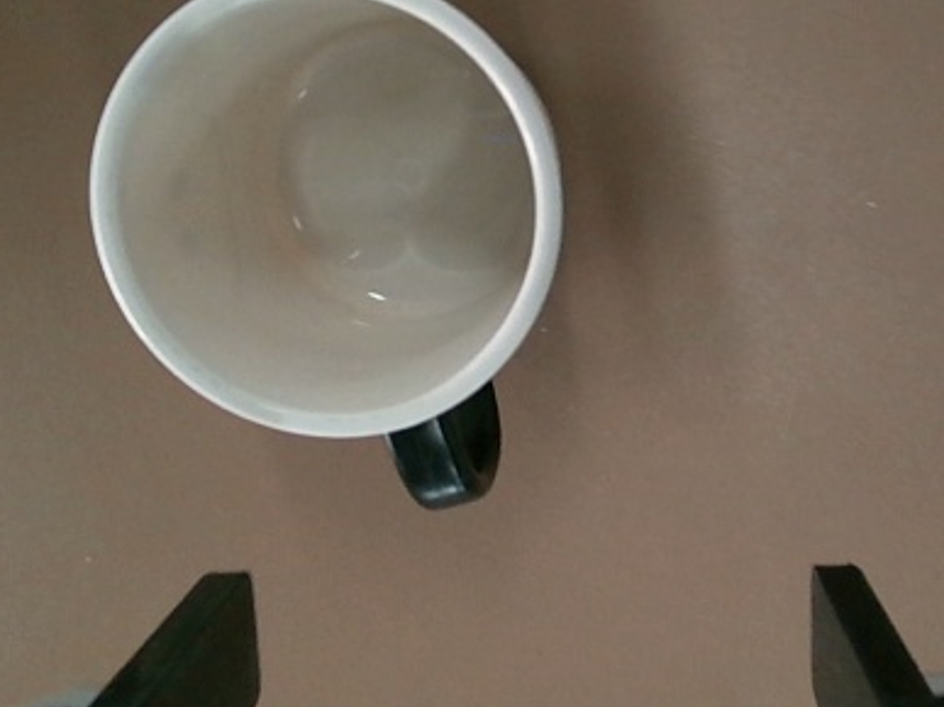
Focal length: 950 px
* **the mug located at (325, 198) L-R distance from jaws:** 6.7cm to the left
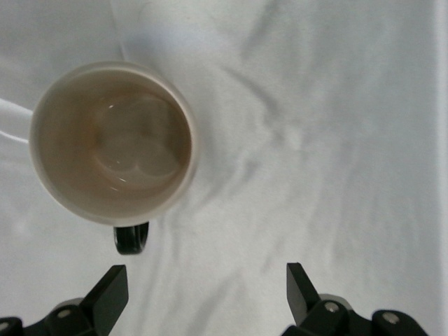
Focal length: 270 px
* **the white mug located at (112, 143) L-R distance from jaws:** 8.7cm to the left
